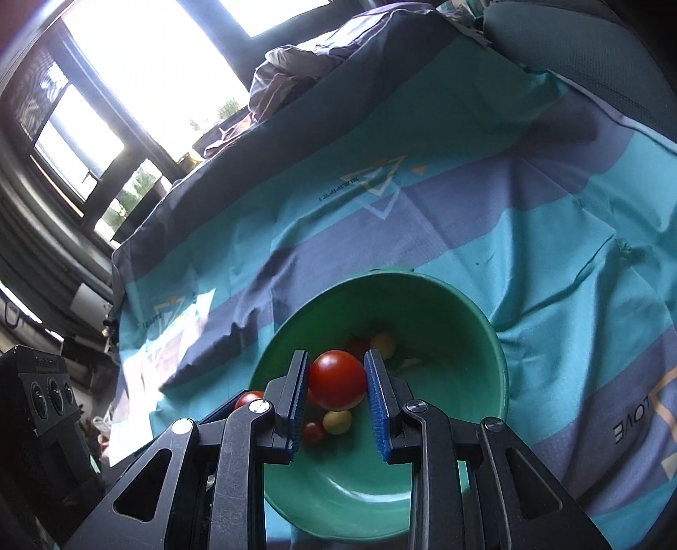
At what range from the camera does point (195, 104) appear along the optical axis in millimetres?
898

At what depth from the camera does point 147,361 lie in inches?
19.76

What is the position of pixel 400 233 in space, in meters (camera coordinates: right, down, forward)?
(0.084, -0.076, 0.339)

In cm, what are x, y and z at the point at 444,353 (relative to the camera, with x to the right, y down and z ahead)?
(9.2, 5.4, 20.8)

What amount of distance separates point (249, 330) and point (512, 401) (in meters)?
0.314

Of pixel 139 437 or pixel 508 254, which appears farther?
pixel 139 437

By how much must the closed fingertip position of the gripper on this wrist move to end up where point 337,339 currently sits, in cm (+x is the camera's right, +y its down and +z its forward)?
(-0.1, 1.2, 12.7)

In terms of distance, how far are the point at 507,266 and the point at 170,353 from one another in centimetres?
60.2

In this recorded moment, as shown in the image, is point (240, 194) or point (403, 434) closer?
point (403, 434)

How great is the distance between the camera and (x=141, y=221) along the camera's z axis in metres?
1.123

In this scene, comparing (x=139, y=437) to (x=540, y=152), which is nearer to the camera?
(x=540, y=152)

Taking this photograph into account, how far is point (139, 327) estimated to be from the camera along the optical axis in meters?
0.580

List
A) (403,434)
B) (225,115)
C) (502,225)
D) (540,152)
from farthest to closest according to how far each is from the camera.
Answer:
1. (225,115)
2. (540,152)
3. (502,225)
4. (403,434)

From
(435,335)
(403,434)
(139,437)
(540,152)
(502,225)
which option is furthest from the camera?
(139,437)

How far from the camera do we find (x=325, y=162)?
522 mm

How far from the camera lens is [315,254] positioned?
401 mm

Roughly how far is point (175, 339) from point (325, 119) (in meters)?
0.576

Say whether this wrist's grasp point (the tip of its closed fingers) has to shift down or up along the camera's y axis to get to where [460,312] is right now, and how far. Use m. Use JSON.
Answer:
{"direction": "up", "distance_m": 0.021}

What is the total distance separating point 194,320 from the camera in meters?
0.485

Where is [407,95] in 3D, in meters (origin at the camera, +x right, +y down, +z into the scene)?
(0.143, -0.395, 0.408)

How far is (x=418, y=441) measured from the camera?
0.067 meters

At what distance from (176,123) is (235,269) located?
1074 mm

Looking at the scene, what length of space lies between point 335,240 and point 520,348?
294mm

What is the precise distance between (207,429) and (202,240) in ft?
1.972

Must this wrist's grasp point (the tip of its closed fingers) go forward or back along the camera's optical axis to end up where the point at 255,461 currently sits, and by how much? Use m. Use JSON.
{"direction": "back", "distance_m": 0.070}

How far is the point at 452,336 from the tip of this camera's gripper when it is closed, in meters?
0.109

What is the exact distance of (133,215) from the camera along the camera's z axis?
1.083 meters
